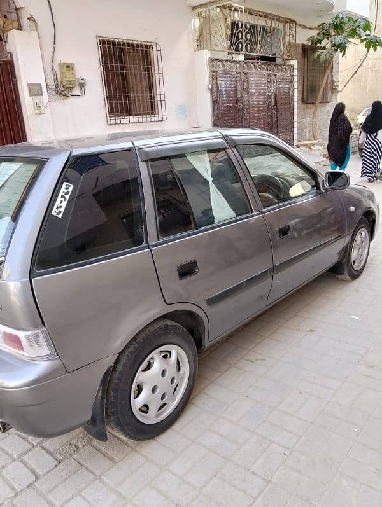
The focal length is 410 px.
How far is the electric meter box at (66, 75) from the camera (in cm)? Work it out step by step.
Edges: (67, 62), (69, 88)
Physical size ≈ 37.9 cm
Size in the image = √((69 - 67)² + (88 - 62)²) = 26 px
Distance from the camera = focal length · physical size / size in the image = 410 · 37.9 / 26 = 597.7 cm
